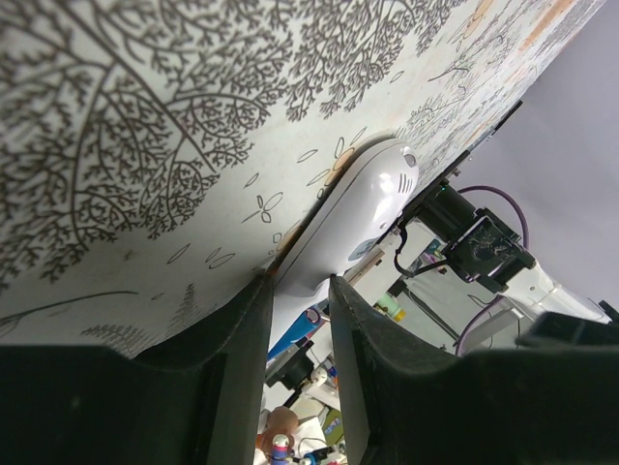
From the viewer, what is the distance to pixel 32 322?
2.23 inches

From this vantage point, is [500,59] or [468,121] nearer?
[500,59]

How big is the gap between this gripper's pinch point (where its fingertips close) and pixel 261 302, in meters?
0.04

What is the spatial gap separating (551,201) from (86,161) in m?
0.81

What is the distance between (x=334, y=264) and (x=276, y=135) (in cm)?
7.8

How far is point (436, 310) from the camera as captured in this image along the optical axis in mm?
3399

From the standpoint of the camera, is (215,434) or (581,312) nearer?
(215,434)

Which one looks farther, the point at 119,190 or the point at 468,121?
the point at 468,121

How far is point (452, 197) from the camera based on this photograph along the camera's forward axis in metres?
0.50

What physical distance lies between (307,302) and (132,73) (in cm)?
12.8

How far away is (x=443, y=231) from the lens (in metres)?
0.51

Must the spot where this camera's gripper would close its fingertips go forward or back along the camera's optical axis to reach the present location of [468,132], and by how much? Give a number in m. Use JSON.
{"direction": "forward", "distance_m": 0.211}

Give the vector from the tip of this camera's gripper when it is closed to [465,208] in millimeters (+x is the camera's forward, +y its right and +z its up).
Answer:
(349, 217, 54)

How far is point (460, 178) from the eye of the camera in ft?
2.59

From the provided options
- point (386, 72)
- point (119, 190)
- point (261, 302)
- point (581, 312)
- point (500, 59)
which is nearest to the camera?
point (119, 190)

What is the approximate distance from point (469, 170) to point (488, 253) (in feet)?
1.16

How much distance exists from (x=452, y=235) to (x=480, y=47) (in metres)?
0.39

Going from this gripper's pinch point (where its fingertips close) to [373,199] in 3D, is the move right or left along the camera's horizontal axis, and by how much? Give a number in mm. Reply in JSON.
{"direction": "right", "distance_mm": 25}

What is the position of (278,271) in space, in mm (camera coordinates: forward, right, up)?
(148, -9, -14)

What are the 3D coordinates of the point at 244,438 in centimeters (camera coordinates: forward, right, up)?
(8.4, -1.3, -4.5)

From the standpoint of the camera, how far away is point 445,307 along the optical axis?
11.078 feet

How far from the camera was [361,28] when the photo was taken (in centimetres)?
6.7

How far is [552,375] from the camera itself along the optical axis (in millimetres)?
32

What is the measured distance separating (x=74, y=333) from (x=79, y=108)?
48mm

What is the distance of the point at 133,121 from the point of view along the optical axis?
1.71 inches

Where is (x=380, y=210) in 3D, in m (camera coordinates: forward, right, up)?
(0.129, 0.027, 0.009)

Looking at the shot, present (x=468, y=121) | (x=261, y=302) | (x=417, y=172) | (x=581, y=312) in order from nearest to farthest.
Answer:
(x=261, y=302) → (x=417, y=172) → (x=468, y=121) → (x=581, y=312)
